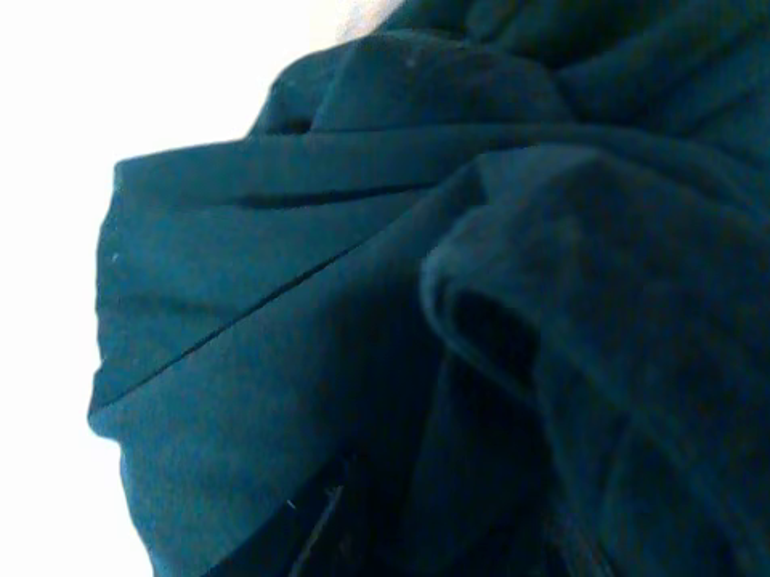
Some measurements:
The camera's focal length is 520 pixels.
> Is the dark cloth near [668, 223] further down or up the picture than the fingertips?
up
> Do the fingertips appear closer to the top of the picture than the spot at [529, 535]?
yes
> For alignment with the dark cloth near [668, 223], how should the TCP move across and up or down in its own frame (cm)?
right by 3.8 cm and up by 4.5 cm
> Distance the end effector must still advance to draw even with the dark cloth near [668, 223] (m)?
around 0.010 m
